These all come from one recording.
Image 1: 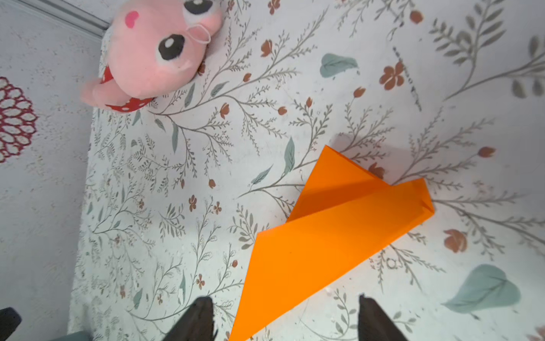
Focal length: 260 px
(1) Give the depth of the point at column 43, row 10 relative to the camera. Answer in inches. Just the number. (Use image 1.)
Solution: 21.7
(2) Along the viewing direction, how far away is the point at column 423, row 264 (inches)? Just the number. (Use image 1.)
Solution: 5.7
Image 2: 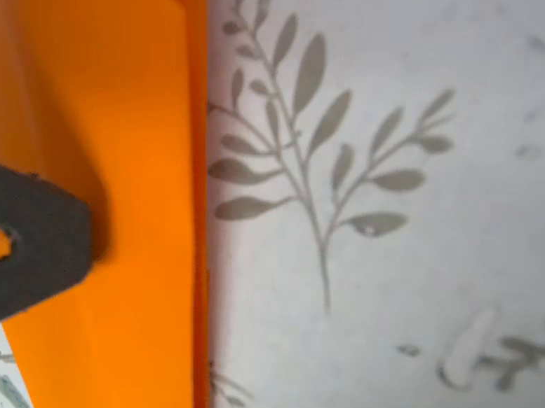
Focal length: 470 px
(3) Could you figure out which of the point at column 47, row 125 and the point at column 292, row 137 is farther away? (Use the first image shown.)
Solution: point at column 47, row 125
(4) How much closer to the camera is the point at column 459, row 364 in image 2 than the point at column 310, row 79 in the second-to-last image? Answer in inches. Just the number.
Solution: 5.4
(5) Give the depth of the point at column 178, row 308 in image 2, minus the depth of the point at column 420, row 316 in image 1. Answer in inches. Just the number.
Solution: -2.2
